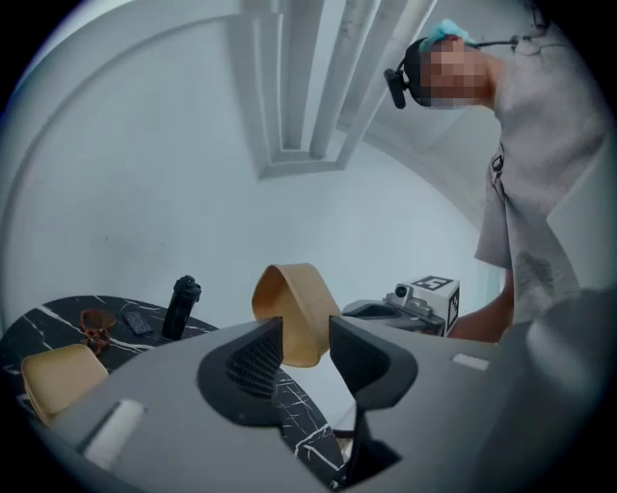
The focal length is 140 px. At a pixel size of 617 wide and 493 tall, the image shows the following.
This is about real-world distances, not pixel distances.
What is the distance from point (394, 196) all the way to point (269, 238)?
1.065 meters

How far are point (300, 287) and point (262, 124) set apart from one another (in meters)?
0.965

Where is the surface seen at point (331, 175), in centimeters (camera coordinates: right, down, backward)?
(18.6, -55.2, -107.2)

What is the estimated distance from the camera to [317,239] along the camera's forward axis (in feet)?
3.024

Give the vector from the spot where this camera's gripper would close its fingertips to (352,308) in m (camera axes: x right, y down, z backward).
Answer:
(0.047, 0.024, -0.057)

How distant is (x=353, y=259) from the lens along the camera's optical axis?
2.983 ft

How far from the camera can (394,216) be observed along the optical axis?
103.7 cm

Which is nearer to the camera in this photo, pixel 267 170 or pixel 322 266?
pixel 322 266

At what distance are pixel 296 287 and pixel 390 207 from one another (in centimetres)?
120.6

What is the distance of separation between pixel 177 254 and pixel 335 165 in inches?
48.40

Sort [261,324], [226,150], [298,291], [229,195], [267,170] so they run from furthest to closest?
[267,170], [229,195], [226,150], [298,291], [261,324]

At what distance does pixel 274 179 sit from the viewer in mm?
1004

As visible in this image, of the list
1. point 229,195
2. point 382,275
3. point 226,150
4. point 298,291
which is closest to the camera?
point 298,291

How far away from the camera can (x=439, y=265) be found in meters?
0.967

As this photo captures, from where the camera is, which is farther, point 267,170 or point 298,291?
point 267,170

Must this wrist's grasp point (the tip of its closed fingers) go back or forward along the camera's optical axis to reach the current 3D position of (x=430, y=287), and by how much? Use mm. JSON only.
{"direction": "forward", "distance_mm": 56}

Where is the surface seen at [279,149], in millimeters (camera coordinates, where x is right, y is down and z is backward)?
(-229, -776, -1038)

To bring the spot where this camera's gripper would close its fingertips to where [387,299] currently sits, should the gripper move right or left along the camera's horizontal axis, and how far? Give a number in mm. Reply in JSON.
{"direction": "right", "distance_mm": 117}

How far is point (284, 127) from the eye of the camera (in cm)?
90.2

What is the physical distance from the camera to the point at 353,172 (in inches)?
43.57

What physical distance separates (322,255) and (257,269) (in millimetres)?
401

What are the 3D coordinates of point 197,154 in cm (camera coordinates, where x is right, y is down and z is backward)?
(-42.5, -35.3, -42.6)

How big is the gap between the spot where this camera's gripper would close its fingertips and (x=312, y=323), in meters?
0.009

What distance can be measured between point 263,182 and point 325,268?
2.453ft

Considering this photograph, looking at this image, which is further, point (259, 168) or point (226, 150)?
point (259, 168)

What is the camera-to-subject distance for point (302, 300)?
115 mm

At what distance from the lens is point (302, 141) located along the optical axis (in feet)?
3.325
